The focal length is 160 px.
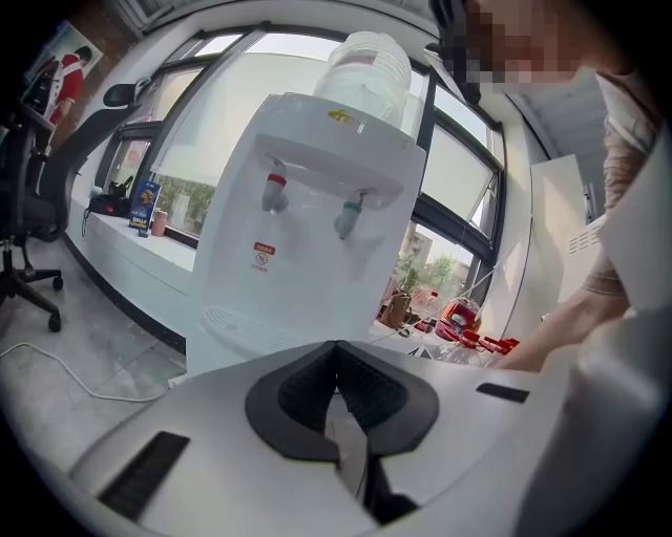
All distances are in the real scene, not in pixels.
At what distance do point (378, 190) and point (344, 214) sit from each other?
0.07m

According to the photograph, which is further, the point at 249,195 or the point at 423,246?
the point at 423,246

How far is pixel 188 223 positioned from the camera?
0.76m

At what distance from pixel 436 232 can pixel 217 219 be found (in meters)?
1.17

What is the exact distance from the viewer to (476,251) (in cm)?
93.9

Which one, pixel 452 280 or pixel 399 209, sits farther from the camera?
pixel 452 280

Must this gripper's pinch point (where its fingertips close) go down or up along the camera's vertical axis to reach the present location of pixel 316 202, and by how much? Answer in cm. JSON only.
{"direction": "up", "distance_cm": 15.0}

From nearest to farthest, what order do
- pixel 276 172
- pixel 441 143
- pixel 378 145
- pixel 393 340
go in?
1. pixel 276 172
2. pixel 378 145
3. pixel 393 340
4. pixel 441 143

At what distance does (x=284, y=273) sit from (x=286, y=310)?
6.2 cm

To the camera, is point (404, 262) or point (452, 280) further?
point (452, 280)

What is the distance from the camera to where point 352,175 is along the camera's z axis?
21.4 cm

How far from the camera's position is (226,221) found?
0.672 ft

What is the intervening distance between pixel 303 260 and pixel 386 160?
20.2 centimetres

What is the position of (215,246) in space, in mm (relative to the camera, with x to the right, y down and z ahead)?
(-177, -29, 205)

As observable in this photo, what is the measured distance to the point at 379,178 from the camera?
215 mm

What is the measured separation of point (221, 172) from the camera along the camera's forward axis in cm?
73.2

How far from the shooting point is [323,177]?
8.44 inches

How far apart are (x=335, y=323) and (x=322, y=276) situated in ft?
0.26

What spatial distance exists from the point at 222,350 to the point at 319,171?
0.33m

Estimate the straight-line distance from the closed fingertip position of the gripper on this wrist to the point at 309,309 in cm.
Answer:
14.9

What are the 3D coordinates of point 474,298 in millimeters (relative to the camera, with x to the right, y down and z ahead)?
(1121, 259, 1021)

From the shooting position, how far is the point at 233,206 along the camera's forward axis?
20.4cm

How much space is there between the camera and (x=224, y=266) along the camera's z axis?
220mm

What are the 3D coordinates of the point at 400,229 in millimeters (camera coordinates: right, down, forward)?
(103, -58, 233)

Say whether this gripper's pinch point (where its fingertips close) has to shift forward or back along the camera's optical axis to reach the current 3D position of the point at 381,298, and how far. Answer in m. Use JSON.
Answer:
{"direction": "forward", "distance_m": 0.134}

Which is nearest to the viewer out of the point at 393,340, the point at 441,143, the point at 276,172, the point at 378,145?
the point at 276,172

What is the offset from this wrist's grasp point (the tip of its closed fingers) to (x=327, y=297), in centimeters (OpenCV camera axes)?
(-1.9, -0.4, 13.8)
